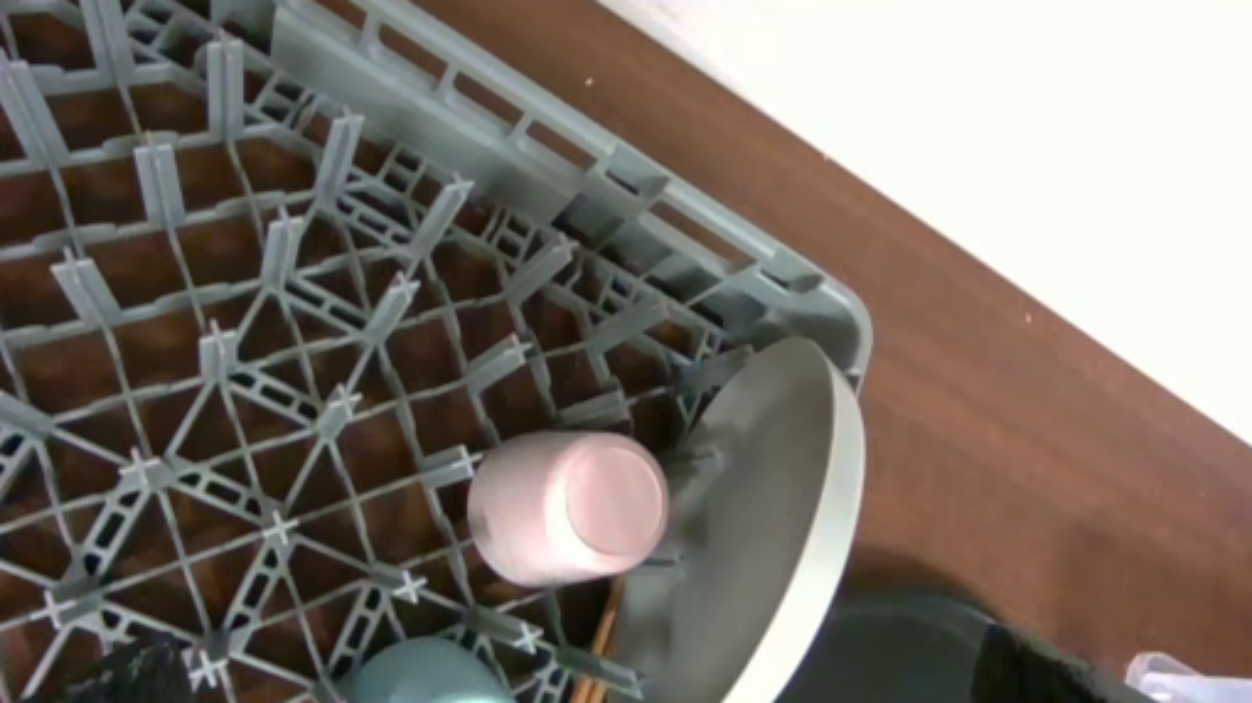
Does the pink cup located at <566, 510> measure less than 4.6 in from side to side?
[A] No
[B] Yes
Answer: [B] Yes
At what distance from the camera does the pink cup located at <566, 510> appear?
[A] 13 in
[B] 3 in
[C] 25 in
[D] 6 in
Answer: [A] 13 in
